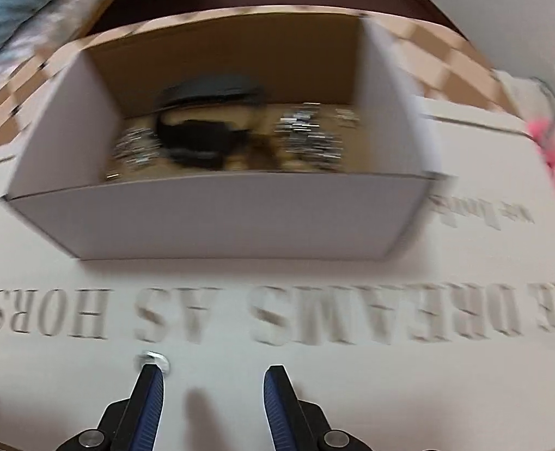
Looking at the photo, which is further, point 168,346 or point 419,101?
point 419,101

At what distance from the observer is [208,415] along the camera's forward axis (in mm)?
131

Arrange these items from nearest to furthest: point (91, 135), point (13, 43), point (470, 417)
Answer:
point (470, 417)
point (91, 135)
point (13, 43)

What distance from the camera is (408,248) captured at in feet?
0.560

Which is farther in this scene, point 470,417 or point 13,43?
point 13,43

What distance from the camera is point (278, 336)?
0.490ft

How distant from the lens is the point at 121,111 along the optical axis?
21.7 cm

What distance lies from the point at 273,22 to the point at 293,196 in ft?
0.391

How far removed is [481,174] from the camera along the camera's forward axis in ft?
0.648

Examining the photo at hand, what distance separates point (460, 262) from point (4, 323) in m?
0.274

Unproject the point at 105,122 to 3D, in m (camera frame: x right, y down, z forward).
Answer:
(-0.111, -0.075, 0.200)

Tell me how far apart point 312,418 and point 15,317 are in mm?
185

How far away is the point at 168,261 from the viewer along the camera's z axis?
0.554 feet

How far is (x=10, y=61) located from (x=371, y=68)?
48.7cm

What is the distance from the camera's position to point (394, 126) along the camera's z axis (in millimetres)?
152

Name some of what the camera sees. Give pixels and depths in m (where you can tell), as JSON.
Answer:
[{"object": "black band", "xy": [210, 132]}, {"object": "open cardboard box", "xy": [215, 224], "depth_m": 0.137}]

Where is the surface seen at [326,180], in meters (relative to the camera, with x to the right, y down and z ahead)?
(0.016, -0.015, 0.110)

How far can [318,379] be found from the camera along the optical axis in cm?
13.9
